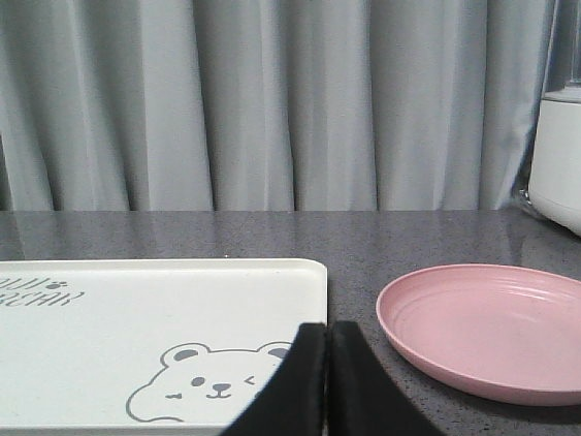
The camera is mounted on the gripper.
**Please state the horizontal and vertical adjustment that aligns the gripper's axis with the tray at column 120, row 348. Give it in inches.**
left: 6.2 / down: 6.0

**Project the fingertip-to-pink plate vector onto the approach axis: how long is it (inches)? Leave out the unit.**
9.4

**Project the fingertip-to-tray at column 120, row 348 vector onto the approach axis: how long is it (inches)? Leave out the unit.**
9.2

